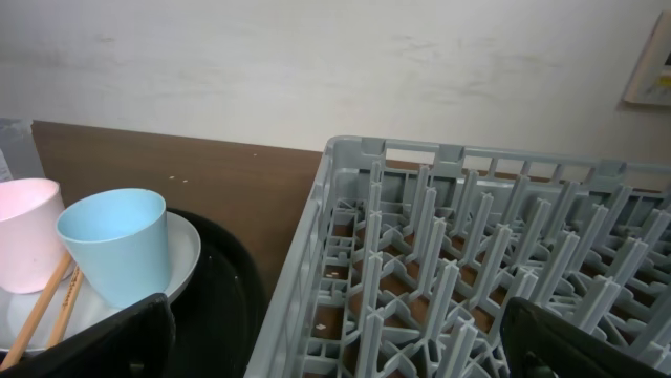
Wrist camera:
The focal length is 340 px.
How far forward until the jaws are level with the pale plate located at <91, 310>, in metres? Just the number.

0.151

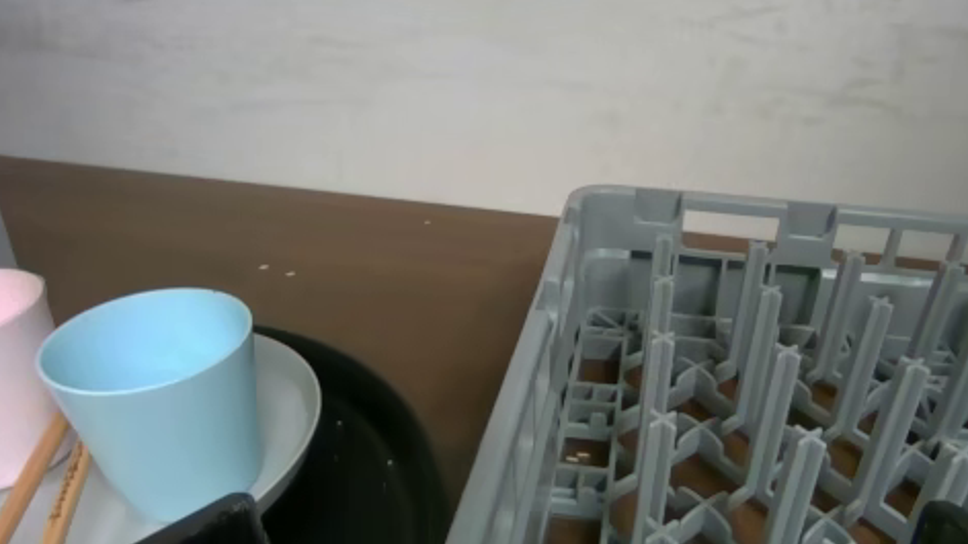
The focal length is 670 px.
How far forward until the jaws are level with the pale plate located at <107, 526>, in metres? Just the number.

0.151

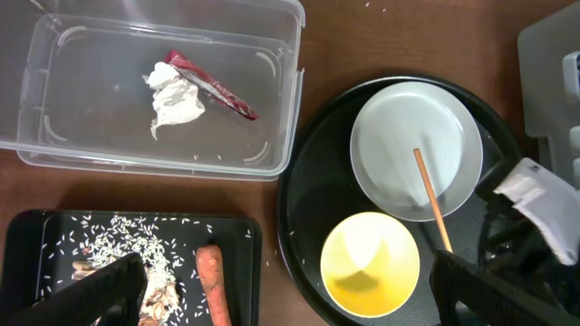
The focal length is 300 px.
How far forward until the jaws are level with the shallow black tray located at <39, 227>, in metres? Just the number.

0.199

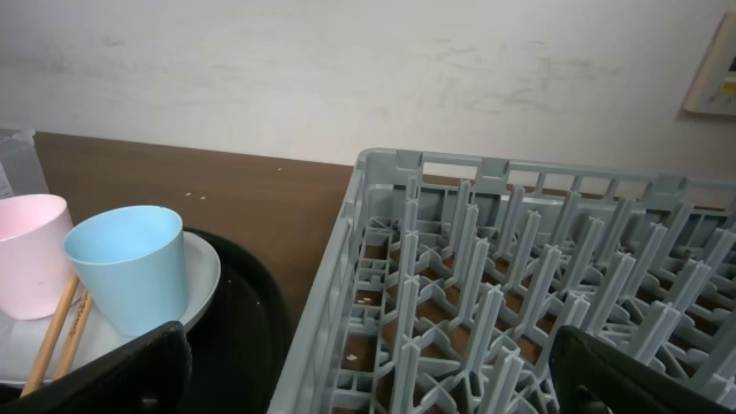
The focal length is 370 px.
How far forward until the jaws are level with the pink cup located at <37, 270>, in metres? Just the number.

0.163

